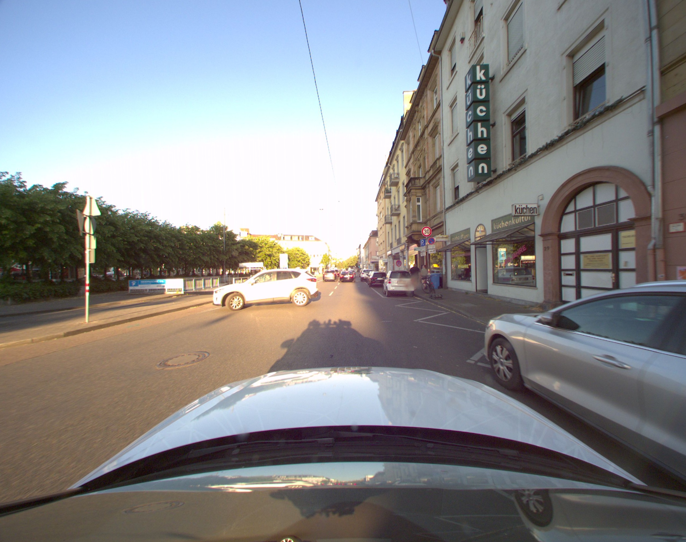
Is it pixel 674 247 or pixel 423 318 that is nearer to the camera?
pixel 674 247

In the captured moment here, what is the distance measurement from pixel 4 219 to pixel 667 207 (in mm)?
27268

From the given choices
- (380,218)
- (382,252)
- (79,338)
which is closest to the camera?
(79,338)

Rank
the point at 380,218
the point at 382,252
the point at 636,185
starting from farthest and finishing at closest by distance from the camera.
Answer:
1. the point at 380,218
2. the point at 382,252
3. the point at 636,185

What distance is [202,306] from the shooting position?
13310 mm

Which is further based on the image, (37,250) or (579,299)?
(37,250)

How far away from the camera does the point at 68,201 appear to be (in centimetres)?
1687

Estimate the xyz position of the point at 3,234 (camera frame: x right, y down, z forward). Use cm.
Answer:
(-1925, -192, 1435)

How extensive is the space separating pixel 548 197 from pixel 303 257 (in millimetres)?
56552

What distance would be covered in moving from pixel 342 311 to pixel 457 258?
987 centimetres

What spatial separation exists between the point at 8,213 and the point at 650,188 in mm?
24940

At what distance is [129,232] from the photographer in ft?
76.3

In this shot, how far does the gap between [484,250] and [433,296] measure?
12.0 feet

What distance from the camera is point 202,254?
110 ft

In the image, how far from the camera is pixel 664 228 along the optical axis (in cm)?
527

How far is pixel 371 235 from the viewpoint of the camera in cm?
7670

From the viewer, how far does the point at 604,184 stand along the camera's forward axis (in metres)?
6.74

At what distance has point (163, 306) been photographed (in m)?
12.8

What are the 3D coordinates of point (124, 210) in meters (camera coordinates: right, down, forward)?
(-21.43, -5.62, 24.66)

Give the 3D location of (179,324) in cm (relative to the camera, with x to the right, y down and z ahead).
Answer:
(-549, 175, 838)

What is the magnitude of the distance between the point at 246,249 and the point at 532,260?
40.4 meters

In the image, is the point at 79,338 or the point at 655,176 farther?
the point at 79,338

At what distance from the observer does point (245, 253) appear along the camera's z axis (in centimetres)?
4190
